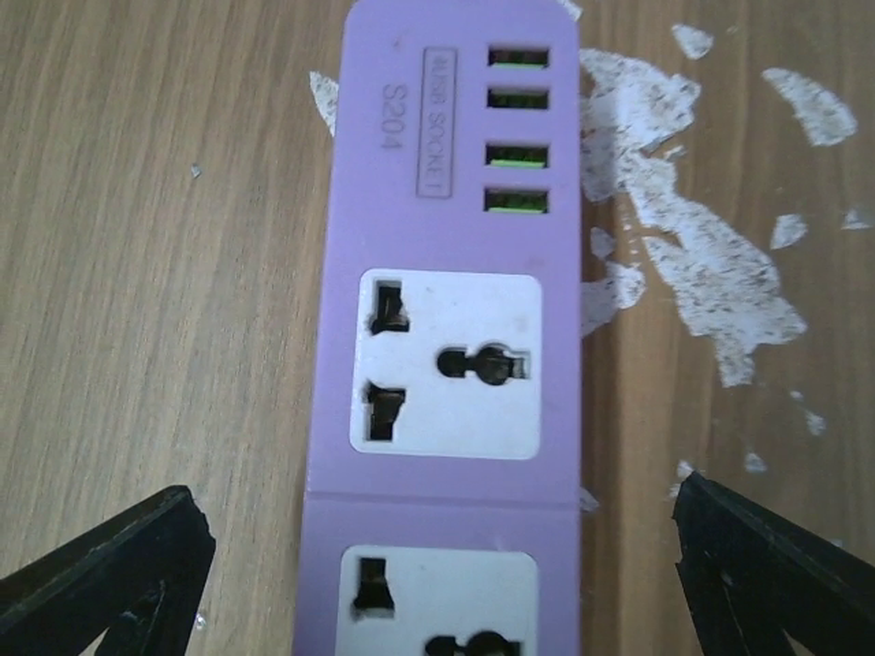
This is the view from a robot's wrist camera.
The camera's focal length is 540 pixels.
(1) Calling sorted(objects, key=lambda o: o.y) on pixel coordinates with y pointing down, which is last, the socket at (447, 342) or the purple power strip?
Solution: The purple power strip.
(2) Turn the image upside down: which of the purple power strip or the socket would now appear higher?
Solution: The purple power strip.
